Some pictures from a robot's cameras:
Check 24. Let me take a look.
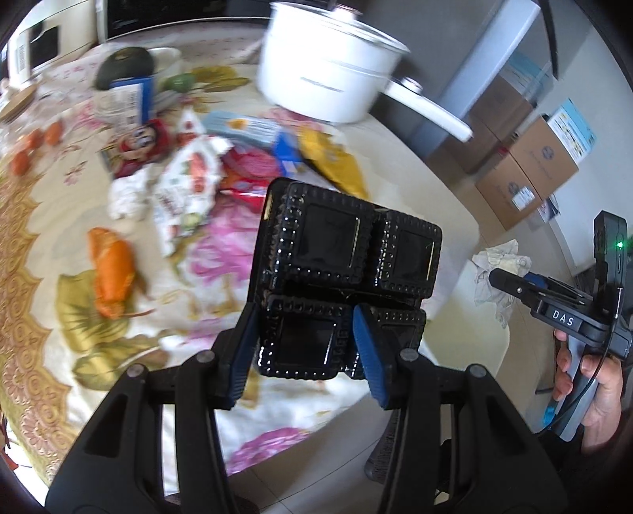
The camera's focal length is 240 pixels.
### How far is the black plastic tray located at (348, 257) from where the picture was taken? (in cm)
11.6

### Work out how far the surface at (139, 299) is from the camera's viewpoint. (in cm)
17.8

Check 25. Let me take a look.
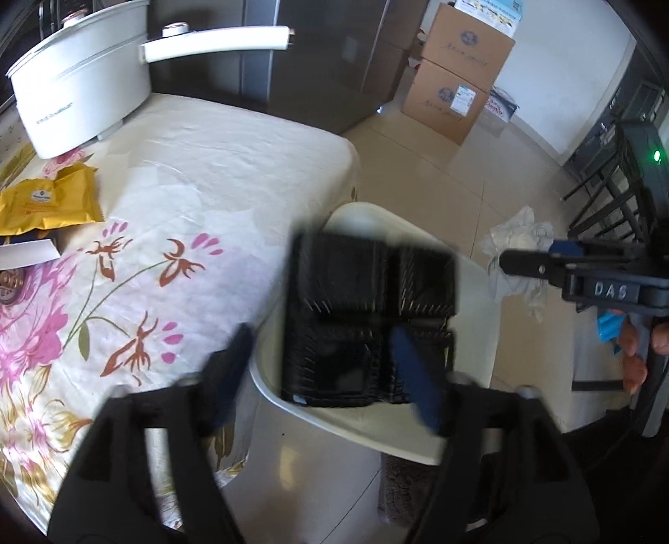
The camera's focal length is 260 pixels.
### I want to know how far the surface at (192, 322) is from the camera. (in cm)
13.5

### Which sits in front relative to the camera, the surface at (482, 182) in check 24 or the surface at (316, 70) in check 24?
surface at (316, 70) in check 24

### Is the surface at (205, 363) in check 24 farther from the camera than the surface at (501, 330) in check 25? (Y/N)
N.

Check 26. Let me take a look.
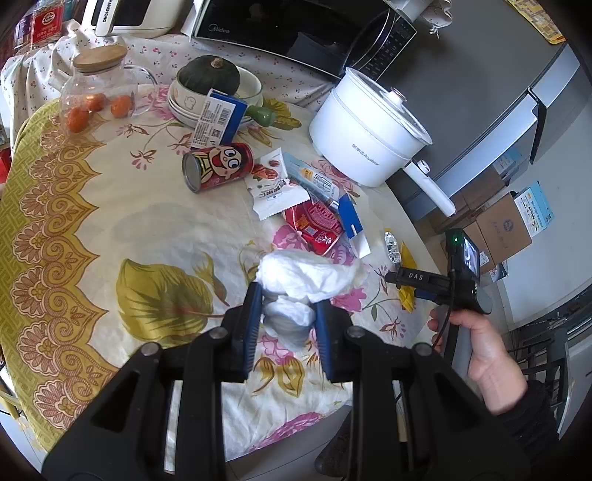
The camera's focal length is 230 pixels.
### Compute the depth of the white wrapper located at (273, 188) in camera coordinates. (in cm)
29.8

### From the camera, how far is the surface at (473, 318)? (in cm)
19.4

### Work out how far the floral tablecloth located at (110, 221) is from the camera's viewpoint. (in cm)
19.9

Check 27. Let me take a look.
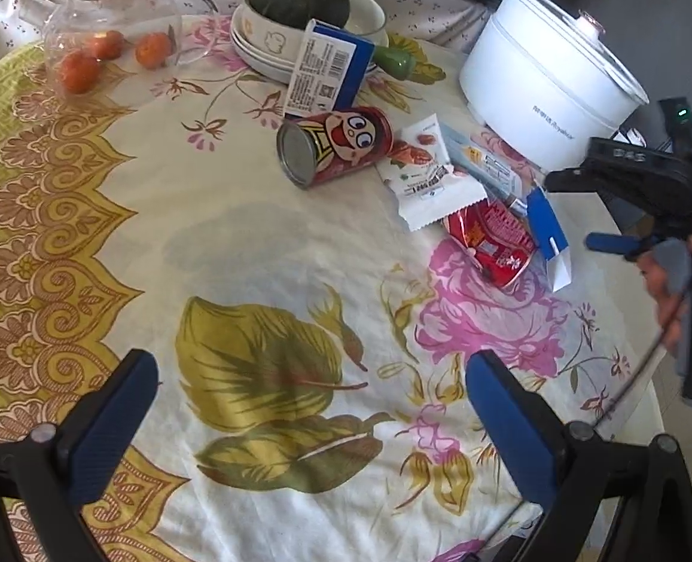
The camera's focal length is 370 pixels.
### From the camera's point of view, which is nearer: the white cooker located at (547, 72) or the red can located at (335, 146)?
red can

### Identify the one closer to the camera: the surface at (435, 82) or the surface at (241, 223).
surface at (241, 223)

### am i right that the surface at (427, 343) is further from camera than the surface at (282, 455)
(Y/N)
Y.

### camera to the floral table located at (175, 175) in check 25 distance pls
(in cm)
19.3

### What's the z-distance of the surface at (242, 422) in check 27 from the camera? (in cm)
19.7

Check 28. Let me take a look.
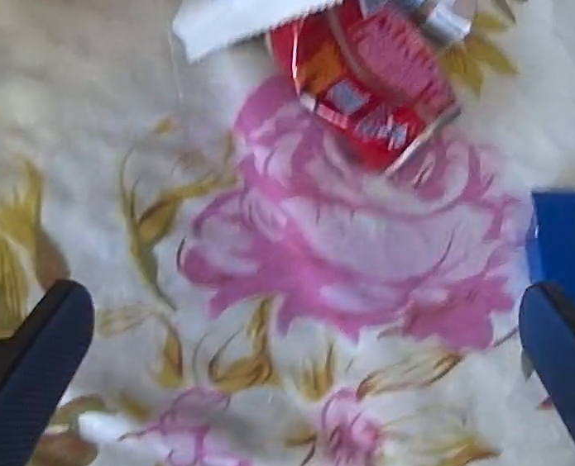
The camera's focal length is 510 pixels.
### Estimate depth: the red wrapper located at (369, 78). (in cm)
20.1

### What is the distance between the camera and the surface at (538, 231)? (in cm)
22.8

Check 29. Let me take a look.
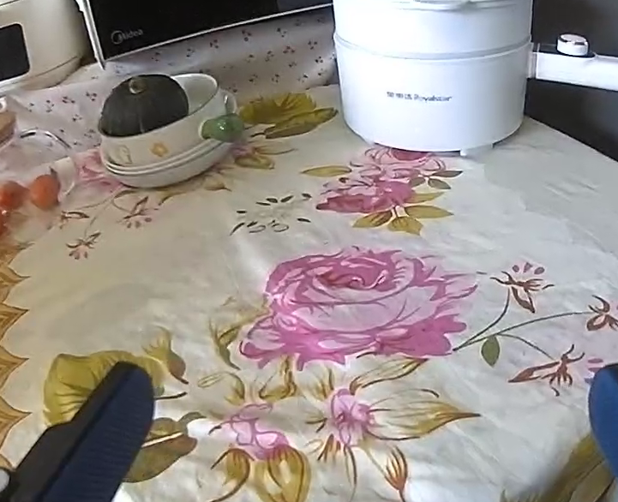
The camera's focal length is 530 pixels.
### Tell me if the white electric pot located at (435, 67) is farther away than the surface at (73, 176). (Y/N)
N.

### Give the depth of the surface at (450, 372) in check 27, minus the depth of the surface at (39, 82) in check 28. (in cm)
7.2

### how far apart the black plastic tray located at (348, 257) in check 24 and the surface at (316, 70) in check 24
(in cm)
29.8

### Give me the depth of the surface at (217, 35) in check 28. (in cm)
18.9

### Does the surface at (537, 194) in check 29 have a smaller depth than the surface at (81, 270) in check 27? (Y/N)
N.

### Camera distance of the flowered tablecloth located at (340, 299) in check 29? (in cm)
39.8

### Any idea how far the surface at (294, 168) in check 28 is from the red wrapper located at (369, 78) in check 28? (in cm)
4.9

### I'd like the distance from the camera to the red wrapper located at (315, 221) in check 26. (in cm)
30.1

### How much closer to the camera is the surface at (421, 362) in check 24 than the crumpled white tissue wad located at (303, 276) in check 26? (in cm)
4.5

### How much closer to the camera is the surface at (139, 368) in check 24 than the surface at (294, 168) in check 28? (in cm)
14.8

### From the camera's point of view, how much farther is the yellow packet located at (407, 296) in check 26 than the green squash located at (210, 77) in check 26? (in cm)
9.4

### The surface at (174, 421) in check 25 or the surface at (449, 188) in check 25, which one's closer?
surface at (174, 421) in check 25

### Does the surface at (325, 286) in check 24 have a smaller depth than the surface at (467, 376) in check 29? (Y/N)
Y.

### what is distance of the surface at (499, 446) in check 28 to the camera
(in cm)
21.5

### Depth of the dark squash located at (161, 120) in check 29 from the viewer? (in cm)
53.8

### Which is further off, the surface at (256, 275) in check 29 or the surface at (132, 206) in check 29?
surface at (132, 206) in check 29

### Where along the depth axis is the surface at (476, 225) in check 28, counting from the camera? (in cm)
23.8

